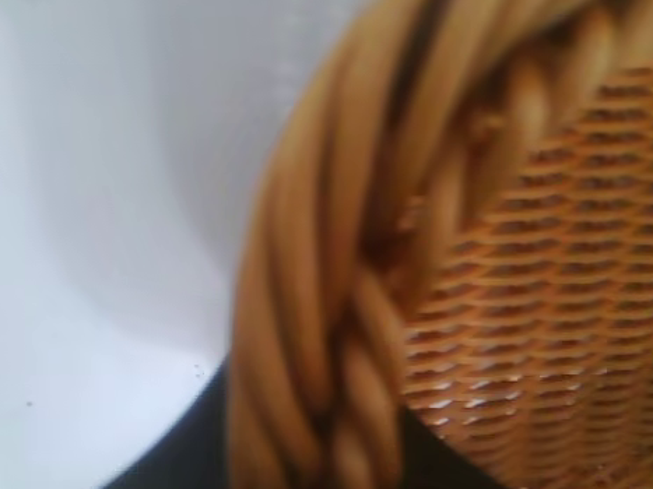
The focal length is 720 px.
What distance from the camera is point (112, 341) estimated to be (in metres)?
0.195

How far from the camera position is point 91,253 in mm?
183

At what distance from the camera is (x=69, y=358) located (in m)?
0.193

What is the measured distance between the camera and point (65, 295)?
0.608 ft

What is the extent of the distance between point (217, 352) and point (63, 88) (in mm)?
84

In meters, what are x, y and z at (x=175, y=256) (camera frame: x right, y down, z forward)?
(-0.040, 0.003, 0.190)

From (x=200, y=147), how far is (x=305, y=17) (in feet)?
0.133

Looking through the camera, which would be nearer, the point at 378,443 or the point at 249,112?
the point at 378,443

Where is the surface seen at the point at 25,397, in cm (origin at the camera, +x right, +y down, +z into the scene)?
(-8.2, 4.2, 19.4)

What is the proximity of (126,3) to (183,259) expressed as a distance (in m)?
0.066

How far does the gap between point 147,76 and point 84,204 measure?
3.6 centimetres

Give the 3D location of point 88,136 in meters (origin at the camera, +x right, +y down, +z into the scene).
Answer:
(-0.057, -0.026, 0.170)

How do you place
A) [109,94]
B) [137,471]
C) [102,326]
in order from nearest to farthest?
[137,471] < [109,94] < [102,326]

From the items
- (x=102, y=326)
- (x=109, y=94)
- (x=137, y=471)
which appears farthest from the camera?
(x=102, y=326)

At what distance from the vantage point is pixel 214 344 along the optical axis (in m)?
0.205

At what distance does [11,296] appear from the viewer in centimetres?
18.1

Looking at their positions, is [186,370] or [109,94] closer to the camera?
[109,94]

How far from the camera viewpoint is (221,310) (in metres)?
0.201

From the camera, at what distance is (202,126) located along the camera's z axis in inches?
6.99

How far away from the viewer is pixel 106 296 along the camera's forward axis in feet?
0.620

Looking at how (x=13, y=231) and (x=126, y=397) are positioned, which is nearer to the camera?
(x=13, y=231)

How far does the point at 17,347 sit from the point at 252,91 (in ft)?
0.297
